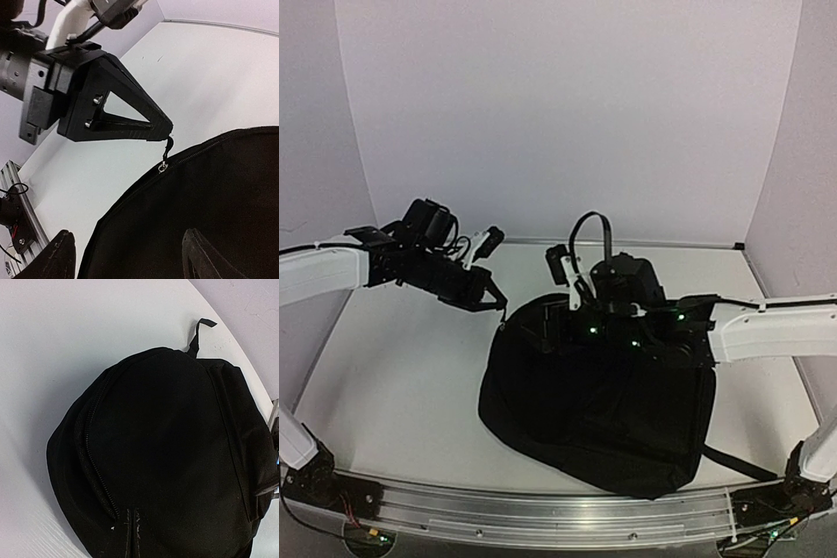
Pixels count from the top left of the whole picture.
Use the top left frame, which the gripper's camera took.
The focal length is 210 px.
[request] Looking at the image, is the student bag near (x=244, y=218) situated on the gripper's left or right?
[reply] Right
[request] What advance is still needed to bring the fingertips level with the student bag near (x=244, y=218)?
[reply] About 5.2 centimetres
